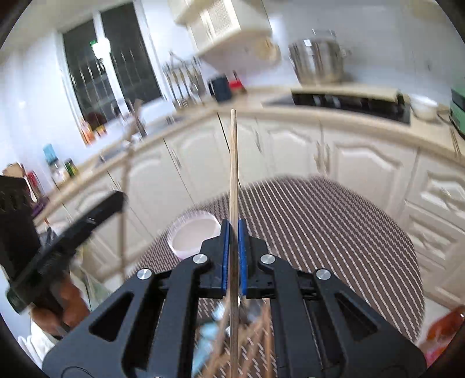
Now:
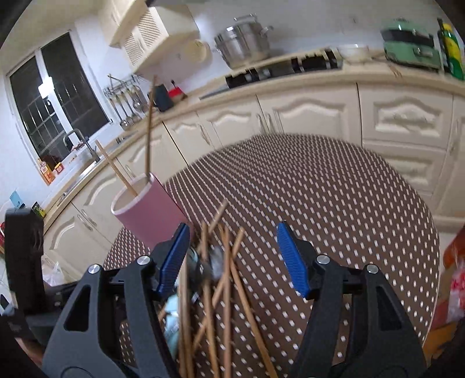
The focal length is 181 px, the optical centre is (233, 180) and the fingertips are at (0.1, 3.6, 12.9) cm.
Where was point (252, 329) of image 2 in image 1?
[267, 366]
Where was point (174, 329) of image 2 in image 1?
[204, 349]
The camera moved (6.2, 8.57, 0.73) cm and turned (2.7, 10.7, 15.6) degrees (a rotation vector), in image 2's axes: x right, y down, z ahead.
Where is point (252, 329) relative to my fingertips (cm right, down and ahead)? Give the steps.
Match in image 1: (267, 366)
Lens distortion: too large to triangulate
Depth by eye ≈ 12.5 cm
Right of the camera ≈ 1.8 cm
Down from the camera ≈ 14.0 cm
Offset = (right, down, depth) - fingertips = (1.8, 14.0, 12.5) - (0.1, 3.6, 12.9) = (1.7, 10.4, -0.4) cm
Between the fingers? no
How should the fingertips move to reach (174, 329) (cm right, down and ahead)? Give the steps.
Match in image 1: (204, 349)
Lens distortion: too large to triangulate
Depth by eye ≈ 14.0 cm
Right of the camera ≈ -6.5 cm
Down from the camera ≈ 16.6 cm
Offset = (right, down, depth) - fingertips = (-6.5, 16.6, 14.0) - (0.1, 3.6, 12.9) = (-6.6, 13.0, 1.1) cm
Between the fingers? no
